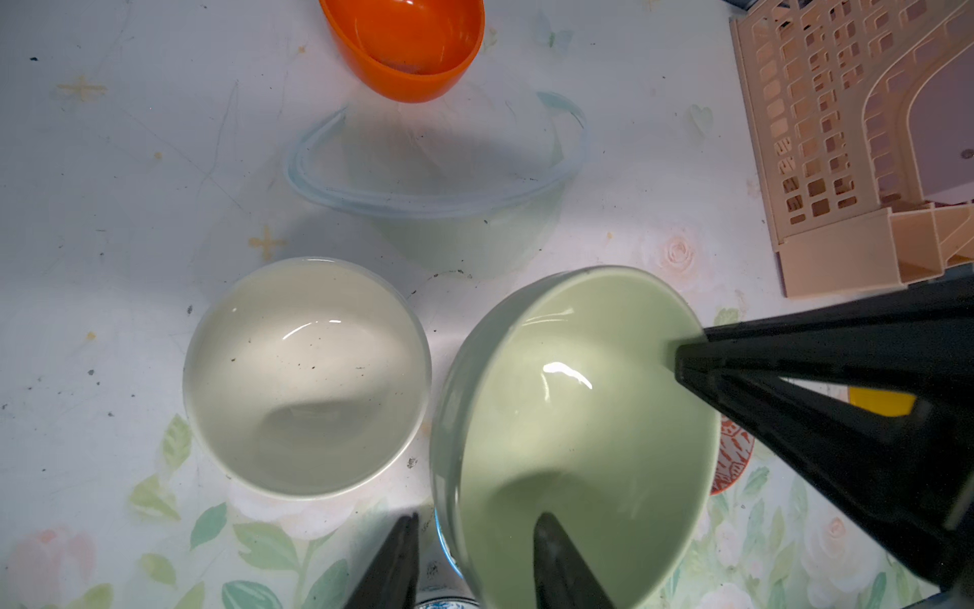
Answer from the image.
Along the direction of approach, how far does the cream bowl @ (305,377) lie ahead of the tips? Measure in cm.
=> 12.1 cm
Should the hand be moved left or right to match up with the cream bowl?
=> left
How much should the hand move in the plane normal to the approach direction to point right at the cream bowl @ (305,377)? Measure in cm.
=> left by 11.1 cm; down by 4.1 cm
